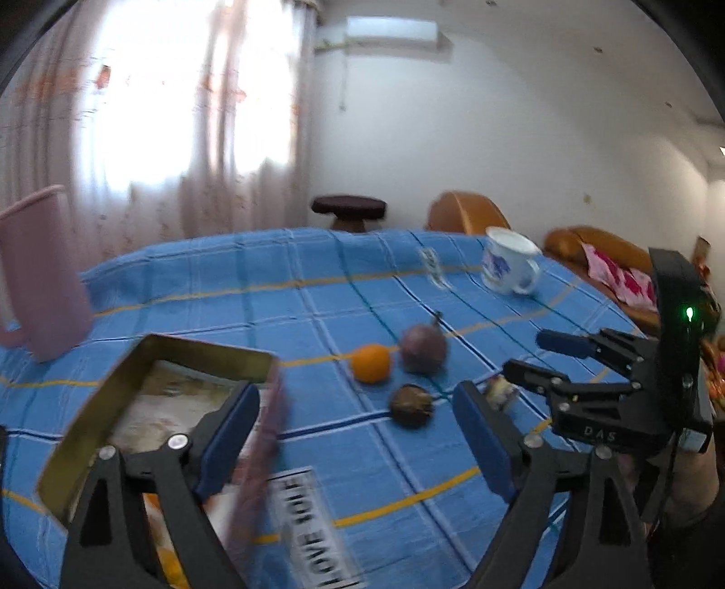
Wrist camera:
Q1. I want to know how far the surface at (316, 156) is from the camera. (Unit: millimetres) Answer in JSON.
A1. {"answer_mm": 2269}

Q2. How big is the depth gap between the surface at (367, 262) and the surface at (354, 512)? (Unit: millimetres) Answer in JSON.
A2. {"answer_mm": 289}

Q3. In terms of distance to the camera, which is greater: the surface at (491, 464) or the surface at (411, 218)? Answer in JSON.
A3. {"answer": "surface at (411, 218)"}

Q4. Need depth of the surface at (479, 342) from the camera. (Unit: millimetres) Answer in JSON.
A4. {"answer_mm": 310}

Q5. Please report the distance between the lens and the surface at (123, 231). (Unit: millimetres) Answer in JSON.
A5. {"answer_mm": 766}

